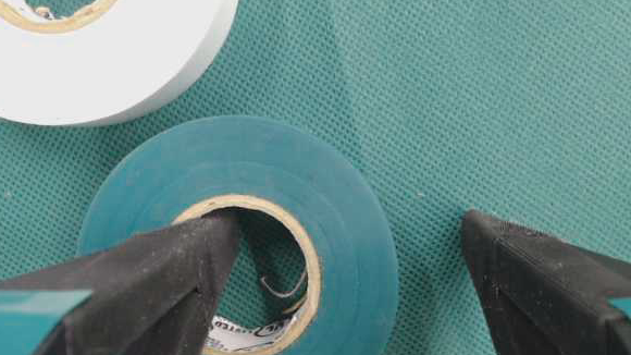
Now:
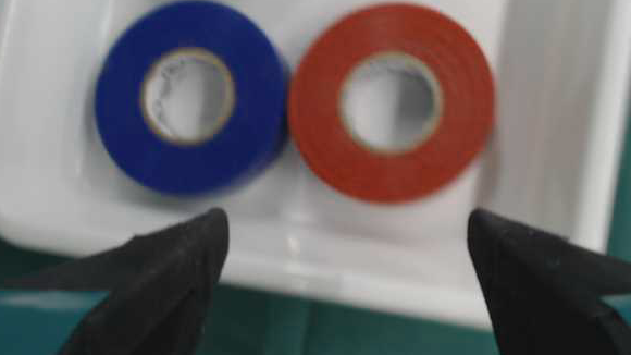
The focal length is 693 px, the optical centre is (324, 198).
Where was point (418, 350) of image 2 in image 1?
out of view
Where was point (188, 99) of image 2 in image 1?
out of view
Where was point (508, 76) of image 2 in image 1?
out of view
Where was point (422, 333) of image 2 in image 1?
out of view
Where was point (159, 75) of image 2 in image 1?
out of view
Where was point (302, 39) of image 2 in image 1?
out of view
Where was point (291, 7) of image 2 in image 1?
out of view
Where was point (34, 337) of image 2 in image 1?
on the gripper
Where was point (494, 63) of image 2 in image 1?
out of view
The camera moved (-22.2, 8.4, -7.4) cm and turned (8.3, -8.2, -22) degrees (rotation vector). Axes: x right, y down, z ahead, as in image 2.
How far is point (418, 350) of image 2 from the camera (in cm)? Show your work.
In image 1: out of view, so can't triangulate
Depth ~ 25.6 cm
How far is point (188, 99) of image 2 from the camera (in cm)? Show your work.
In image 1: out of view, so can't triangulate
Depth ~ 27.1 cm
